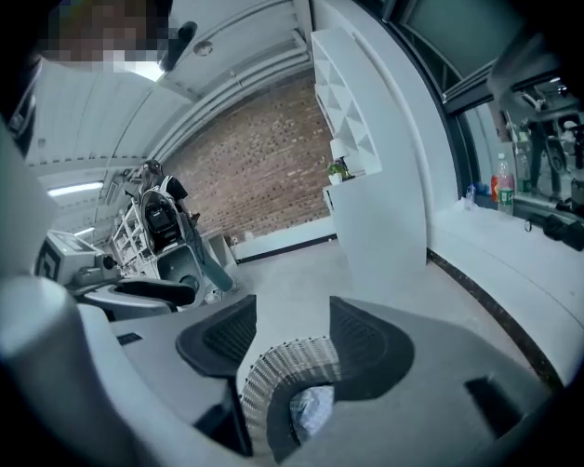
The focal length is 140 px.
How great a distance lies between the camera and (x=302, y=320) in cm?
88.2

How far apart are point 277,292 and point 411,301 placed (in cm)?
107.5

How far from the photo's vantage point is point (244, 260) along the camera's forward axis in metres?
2.397

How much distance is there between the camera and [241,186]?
2034 millimetres

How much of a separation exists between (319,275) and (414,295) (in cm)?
80.4

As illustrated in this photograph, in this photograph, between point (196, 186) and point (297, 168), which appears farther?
point (196, 186)

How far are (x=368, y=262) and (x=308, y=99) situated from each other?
7.006ft

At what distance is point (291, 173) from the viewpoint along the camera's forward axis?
1.843 meters

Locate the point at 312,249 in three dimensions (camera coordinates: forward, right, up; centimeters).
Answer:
(193.0, 29.0, -22.7)

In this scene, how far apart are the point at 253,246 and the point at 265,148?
1526 mm

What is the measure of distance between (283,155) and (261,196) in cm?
66.5

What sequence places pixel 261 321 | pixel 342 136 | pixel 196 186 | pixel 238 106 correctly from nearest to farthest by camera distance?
pixel 261 321, pixel 342 136, pixel 238 106, pixel 196 186

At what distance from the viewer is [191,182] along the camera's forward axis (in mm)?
2179

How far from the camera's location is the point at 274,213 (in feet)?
6.787

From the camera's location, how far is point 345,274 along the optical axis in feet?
3.859

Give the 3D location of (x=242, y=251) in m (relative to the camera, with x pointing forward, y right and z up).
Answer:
(2.369, -0.867, -0.319)

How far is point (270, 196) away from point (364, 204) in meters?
1.485

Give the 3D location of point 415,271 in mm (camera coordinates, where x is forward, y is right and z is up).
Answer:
(830, 910, -286)

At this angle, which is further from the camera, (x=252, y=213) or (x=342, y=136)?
(x=252, y=213)

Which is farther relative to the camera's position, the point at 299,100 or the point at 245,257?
the point at 245,257

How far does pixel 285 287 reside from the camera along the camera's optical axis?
1312 millimetres

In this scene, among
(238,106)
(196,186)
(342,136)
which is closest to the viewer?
(342,136)

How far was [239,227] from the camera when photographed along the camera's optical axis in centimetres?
226.0
